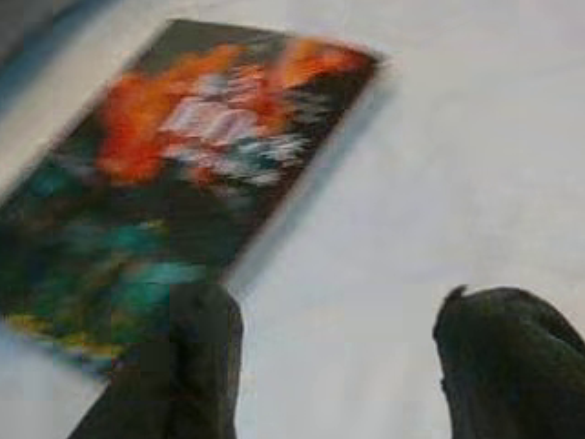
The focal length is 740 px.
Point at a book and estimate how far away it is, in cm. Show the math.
Location: (179, 164)
Endpoints: (24, 332), (302, 36)
Size in pixels = sqrt((302 - 24)^2 + (332 - 36)^2) = 406 px
Physical size ≈ 19.8 cm
Distance from the camera = focal length * physical size / size in pixels = 740 * 19.8 / 406 = 36.1 cm
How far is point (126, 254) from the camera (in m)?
0.33
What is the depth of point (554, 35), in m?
0.37
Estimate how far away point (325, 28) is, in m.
0.41
